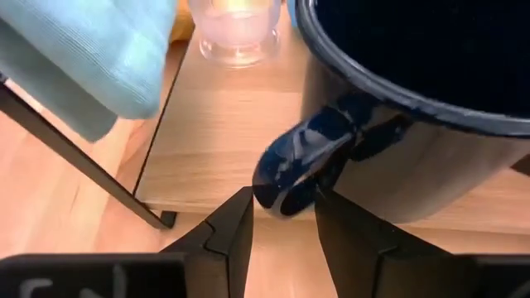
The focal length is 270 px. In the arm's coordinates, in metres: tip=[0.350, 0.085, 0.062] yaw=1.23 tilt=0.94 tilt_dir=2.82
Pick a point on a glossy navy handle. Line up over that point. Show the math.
Glossy navy handle: at (300, 161)
Spot straight below the gripper: (288, 196)
Gap right in the picture ~ 0.003 m
Gap up in the picture ~ 0.004 m
Picture right, in the arm's axes = (cos(yaw), sin(yaw)) = (cos(1.23), sin(1.23)) = (0.334, 0.942)
Picture up, in the arm's axes = (-sin(yaw), cos(yaw)) = (-0.942, 0.334)
Move = gap right * picture right + gap up * picture up = 0.003 * (0.334, 0.942) + 0.004 * (-0.942, 0.334) = (-0.003, 0.004) m
New position = tip + move = (0.350, 0.085) + (-0.003, 0.004) = (0.347, 0.089) m
Distance to move = sqrt((-0.003)**2 + 0.004**2) = 0.005 m
Lined up already (within 0.02 m)? 0.005 < 0.02, so yes
